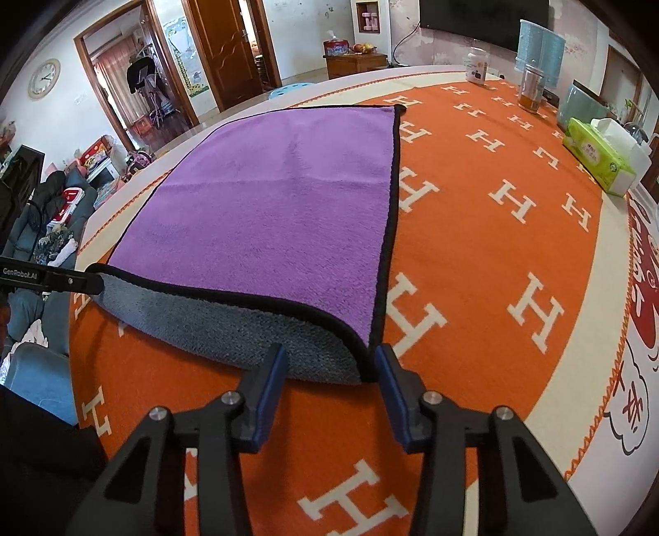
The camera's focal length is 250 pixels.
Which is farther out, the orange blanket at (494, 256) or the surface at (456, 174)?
the surface at (456, 174)
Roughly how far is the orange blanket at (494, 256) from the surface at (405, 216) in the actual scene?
0.076 meters
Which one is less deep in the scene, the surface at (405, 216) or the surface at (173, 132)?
the surface at (405, 216)
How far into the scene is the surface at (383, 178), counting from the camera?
0.203 meters
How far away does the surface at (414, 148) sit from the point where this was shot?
0.233 meters
